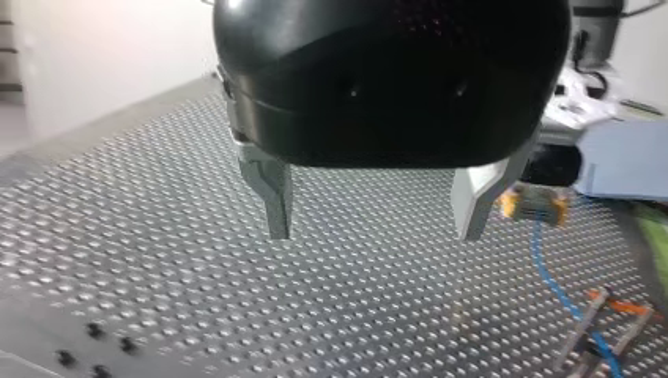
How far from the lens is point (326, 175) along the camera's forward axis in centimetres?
69.1

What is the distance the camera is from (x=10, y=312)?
0.377m

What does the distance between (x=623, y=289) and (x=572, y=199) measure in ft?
0.784

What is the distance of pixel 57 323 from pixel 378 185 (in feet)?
1.454

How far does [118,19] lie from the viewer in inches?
58.64

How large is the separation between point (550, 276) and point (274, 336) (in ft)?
1.174

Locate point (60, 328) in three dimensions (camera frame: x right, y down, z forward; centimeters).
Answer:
(-21.8, 9.7, 37.5)

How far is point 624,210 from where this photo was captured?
809 mm

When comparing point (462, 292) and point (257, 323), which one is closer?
point (257, 323)

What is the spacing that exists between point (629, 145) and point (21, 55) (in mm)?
1887

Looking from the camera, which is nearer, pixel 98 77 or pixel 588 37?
pixel 588 37

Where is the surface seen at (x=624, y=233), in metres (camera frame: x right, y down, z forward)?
(0.435, 0.046, 0.732)

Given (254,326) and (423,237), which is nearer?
(254,326)

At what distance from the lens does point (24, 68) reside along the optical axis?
67.14 inches

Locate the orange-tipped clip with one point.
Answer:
(629, 309)

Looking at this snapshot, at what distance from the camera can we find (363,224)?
597 millimetres

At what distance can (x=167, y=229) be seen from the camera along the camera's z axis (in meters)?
0.509

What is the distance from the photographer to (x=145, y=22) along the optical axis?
1466mm
